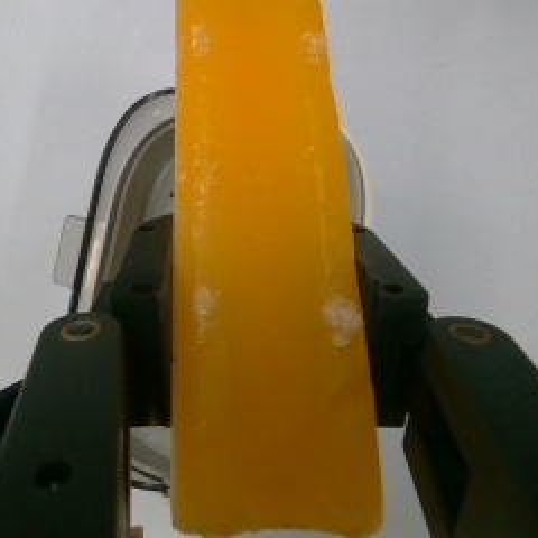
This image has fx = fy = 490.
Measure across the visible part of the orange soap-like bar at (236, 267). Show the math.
Actual size ≈ 3.2 cm
Edge pixels: (173, 267), (353, 267)
Size in pixels = 353 − 173 = 180 px
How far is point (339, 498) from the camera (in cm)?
7.7
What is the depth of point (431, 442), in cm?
7.4
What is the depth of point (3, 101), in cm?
21.9
